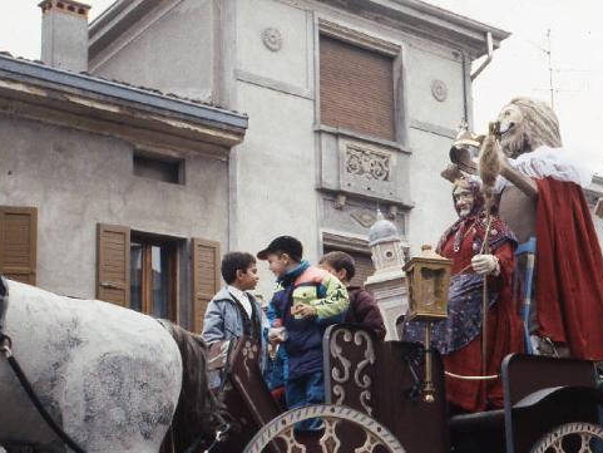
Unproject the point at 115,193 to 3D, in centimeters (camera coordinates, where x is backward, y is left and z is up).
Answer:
(-1436, 227, 40)

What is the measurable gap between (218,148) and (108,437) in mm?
11076

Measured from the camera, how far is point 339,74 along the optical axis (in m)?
17.3

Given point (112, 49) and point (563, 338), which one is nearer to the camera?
point (563, 338)

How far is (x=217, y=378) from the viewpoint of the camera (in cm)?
561

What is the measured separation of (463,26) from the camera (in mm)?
18790

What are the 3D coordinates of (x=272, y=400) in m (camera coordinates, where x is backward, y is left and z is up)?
(-5.59, 0.14, -0.83)

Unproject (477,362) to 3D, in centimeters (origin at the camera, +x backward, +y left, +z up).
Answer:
(-622, -93, -72)

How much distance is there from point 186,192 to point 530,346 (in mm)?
9199

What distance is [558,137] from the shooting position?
6957 millimetres

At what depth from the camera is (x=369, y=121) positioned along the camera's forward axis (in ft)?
57.3

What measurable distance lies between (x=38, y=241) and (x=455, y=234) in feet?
25.6

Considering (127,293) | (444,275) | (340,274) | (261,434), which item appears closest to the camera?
(261,434)

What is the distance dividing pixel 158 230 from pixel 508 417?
9.50m

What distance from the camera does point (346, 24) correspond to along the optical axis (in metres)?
17.5

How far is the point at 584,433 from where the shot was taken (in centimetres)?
574

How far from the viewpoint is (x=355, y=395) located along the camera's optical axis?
550 centimetres

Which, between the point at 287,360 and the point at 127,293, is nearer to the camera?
the point at 287,360

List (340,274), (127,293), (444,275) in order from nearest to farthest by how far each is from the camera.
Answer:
(444,275)
(340,274)
(127,293)

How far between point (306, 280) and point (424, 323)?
666 millimetres

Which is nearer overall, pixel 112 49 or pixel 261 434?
pixel 261 434

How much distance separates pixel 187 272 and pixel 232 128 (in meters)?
1.92

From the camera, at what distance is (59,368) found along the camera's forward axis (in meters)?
4.28
